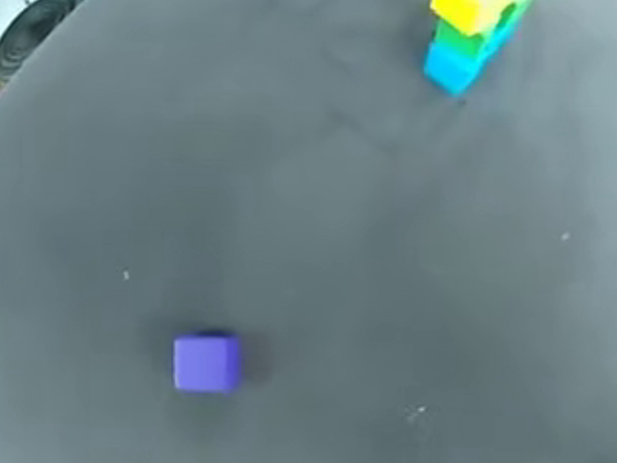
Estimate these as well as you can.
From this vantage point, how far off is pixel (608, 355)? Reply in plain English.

Roughly 21.8cm from the viewpoint.

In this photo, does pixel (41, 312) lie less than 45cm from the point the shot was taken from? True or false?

true

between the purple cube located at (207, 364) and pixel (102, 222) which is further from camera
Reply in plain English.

That's pixel (102, 222).

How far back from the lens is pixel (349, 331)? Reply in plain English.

I'd say 23.3cm.

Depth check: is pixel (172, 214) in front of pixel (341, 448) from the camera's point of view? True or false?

false

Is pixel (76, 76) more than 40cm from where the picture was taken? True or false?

false

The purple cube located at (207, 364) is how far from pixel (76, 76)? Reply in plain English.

Approximately 26.7cm.

